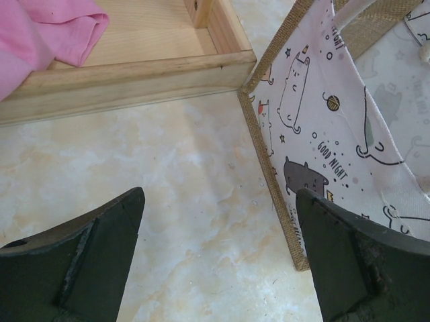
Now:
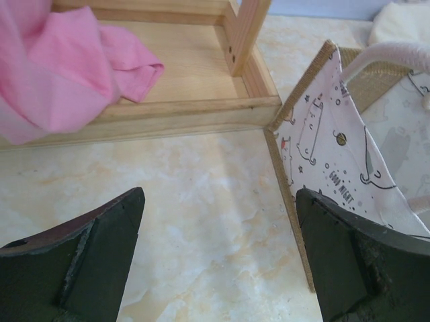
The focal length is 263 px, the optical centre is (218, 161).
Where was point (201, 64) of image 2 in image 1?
[157, 12]
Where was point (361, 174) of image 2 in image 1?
[358, 145]
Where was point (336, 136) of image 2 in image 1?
[326, 99]
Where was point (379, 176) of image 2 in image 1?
[381, 149]
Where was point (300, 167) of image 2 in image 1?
[282, 136]
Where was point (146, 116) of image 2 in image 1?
[88, 84]
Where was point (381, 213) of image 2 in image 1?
[382, 193]
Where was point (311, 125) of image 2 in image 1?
[294, 85]
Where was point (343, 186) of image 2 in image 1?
[335, 160]
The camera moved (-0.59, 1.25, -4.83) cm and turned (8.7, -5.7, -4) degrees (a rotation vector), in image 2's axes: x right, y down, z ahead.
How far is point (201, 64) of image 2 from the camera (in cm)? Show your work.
Match in image 1: (157, 12)
Lens distortion: small
Corrected for the turn = (157, 12) rotated by (-8.7, 5.7, 4) degrees = (196, 60)
Shift in x = 196 - 201 = -5 px, too small to triangulate
Estimated depth ~ 40.9 cm
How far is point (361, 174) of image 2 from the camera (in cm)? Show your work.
Match in image 1: (358, 145)
Lens distortion: small
Corrected for the turn = (358, 145) rotated by (-8.7, 5.7, 4) degrees = (394, 197)
Shift in x = 394 - 361 = 33 px
Pixels from centre = 394 - 218 = 176 px
Depth = (focal length * move right - pixels from centre * move ahead) / shift = (263 * (-0.59) - 176 * (-4.83)) / 33 = (-155.17 - (-850.08)) / 33 = 694.91 / 33 = 21.1 cm
